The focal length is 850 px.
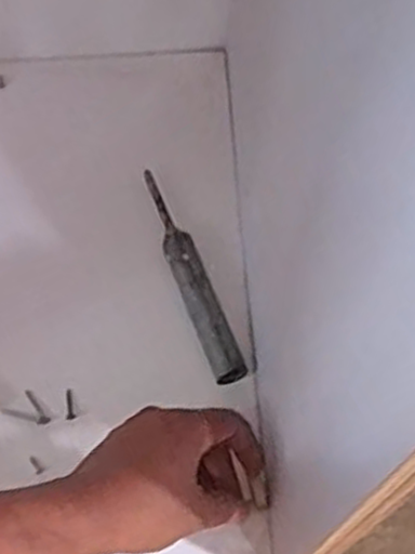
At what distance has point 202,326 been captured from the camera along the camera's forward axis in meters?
0.634

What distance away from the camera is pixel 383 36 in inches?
28.08

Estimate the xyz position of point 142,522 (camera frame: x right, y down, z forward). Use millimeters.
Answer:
(-37, 141, 476)

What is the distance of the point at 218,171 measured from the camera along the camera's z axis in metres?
0.738

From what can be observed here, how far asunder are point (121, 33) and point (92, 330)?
0.275 metres

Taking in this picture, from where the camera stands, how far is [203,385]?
0.627 meters

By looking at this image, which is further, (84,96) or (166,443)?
(84,96)

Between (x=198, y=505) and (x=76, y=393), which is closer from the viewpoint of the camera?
(x=198, y=505)

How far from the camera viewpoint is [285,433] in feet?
1.999

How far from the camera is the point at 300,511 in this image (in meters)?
0.586

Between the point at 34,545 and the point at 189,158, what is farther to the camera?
the point at 189,158

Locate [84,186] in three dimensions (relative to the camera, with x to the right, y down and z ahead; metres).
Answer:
(-0.102, -0.074, 0.713)

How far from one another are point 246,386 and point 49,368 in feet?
0.490

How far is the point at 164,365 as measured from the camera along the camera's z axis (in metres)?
0.627

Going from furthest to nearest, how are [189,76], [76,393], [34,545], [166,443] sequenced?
[189,76]
[76,393]
[166,443]
[34,545]

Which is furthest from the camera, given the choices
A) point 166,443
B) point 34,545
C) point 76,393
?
point 76,393

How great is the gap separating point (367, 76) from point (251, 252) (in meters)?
0.166

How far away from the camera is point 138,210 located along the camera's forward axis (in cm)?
68.0

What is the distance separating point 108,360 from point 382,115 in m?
0.293

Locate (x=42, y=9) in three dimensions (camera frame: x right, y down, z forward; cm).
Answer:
(-13.8, -22.0, 73.2)

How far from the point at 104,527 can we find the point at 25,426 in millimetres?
165

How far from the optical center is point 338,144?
71.4 centimetres

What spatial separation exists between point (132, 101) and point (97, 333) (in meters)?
0.229
